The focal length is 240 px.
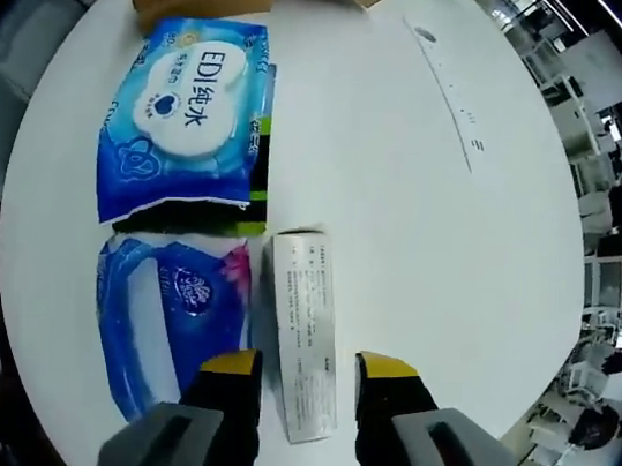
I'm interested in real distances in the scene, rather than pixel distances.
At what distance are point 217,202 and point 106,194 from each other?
0.236 ft

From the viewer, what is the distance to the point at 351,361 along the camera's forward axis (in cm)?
16.9

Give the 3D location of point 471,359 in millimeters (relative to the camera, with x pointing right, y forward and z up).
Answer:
(178, 200, -138)

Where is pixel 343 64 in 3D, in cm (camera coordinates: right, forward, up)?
(3.4, 20.6, 17.4)

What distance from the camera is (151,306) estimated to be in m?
0.092

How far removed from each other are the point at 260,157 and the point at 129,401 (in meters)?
0.181

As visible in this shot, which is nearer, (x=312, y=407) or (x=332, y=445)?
(x=312, y=407)

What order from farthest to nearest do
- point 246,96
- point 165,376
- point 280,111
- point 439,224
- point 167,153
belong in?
1. point 439,224
2. point 280,111
3. point 246,96
4. point 167,153
5. point 165,376

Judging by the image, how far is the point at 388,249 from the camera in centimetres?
18.8

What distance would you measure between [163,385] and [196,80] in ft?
0.603

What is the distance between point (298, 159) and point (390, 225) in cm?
9.0

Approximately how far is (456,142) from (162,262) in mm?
294

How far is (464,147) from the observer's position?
0.232m

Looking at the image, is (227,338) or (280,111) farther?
(280,111)

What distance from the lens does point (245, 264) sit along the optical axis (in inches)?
5.03

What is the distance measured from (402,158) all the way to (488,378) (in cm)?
28.9

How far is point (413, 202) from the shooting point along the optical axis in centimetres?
20.0

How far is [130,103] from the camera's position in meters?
0.113

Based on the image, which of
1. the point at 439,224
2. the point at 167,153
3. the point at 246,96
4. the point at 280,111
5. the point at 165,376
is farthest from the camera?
the point at 439,224

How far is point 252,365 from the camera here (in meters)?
0.086

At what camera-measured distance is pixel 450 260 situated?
0.204m

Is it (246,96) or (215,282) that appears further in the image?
(246,96)

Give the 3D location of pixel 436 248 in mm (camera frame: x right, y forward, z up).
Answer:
(114, 201, -14)
